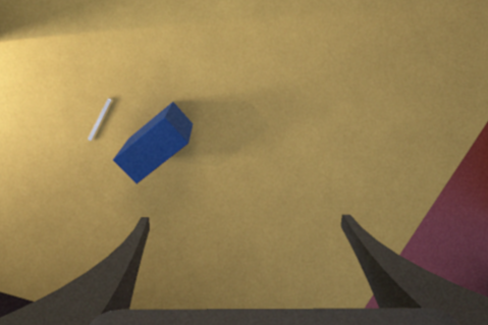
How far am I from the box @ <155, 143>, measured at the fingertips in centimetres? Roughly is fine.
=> 23 cm
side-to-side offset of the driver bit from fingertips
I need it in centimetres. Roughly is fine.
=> left by 16 cm
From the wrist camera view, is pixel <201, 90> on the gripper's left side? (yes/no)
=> yes
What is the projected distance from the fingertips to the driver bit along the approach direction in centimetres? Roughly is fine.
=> 28 cm
